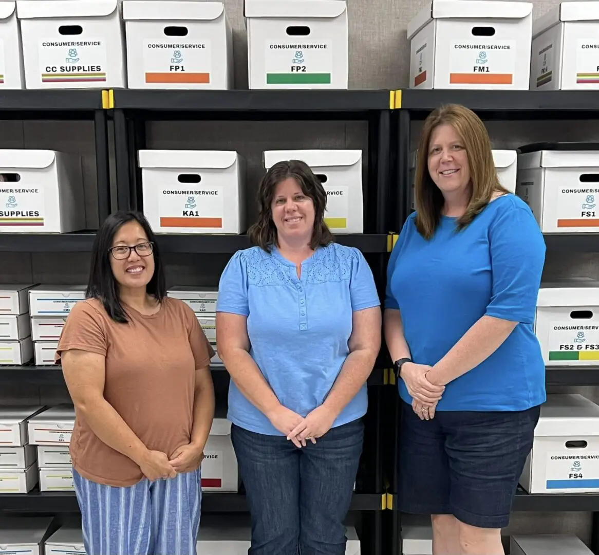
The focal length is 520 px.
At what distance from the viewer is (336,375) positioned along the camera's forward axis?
58.4 inches

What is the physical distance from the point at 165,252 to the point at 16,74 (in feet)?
2.46

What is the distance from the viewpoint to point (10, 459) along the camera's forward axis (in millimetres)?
1819

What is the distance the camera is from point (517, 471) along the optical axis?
4.57ft

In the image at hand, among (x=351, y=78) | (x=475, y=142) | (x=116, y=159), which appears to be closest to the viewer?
(x=475, y=142)

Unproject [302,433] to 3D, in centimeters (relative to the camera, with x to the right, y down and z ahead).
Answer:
(1, 42, 142)

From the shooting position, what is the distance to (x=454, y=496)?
4.67 ft

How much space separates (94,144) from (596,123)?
195 cm

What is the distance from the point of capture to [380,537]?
1878 millimetres

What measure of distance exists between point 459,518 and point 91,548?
1.01m

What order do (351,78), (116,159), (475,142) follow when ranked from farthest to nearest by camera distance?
(351,78)
(116,159)
(475,142)

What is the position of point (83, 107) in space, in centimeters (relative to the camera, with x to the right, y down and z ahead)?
(-68, -54, 166)

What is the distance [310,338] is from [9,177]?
118 cm

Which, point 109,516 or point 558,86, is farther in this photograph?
point 558,86

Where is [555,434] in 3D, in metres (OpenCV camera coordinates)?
(0.87, 0.54, 1.79)

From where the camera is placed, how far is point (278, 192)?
147 centimetres

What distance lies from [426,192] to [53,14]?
129 centimetres

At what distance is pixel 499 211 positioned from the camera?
132cm

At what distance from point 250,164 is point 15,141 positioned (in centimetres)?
92

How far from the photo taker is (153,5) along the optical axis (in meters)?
1.65

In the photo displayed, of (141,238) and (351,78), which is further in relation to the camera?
(351,78)

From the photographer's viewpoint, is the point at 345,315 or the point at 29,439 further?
the point at 29,439

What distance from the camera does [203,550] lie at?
72.6 inches
